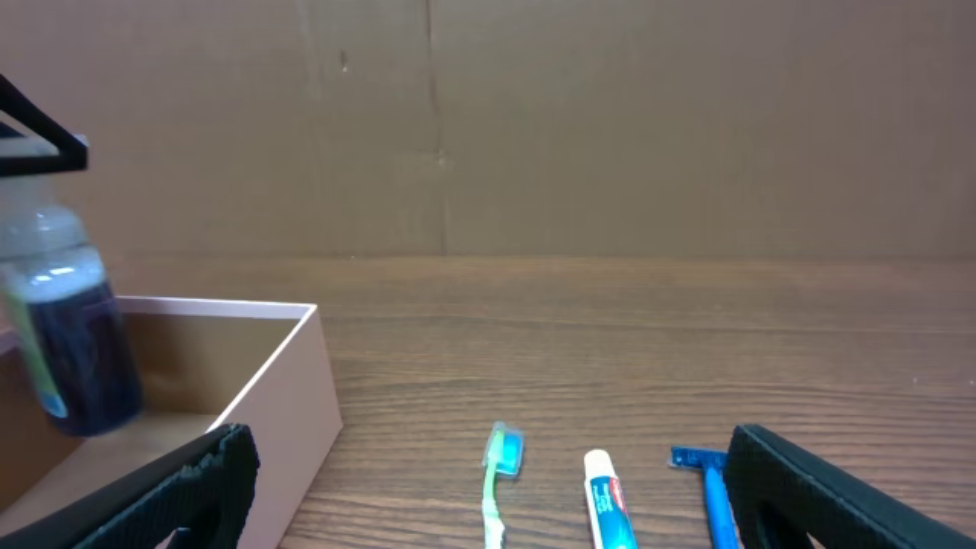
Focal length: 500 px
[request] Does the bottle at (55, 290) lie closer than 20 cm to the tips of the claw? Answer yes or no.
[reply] no
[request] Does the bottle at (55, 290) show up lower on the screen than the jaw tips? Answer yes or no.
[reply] no
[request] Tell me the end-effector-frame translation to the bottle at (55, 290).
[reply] 23.2 cm left; 4.7 cm down; 16.3 cm forward
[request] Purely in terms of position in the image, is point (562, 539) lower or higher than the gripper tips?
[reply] lower
